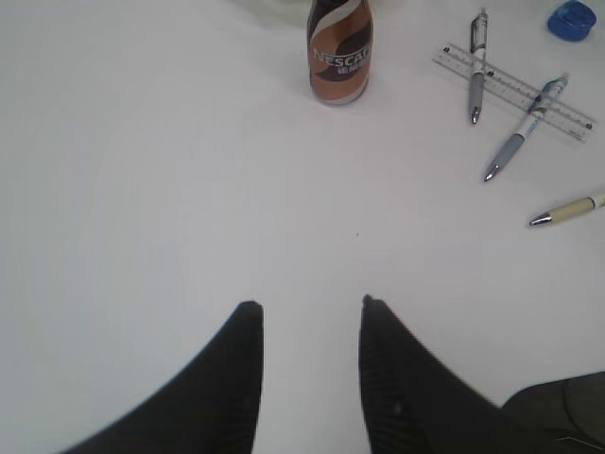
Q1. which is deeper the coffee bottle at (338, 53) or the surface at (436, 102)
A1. surface at (436, 102)

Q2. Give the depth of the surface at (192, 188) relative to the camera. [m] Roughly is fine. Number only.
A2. 0.43

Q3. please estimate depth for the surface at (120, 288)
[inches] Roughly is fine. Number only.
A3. 15

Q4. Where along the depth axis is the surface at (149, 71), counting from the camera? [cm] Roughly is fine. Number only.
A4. 49

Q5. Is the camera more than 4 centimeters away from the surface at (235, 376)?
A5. yes

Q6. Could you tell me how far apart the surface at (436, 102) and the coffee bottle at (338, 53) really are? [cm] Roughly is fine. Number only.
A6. 12

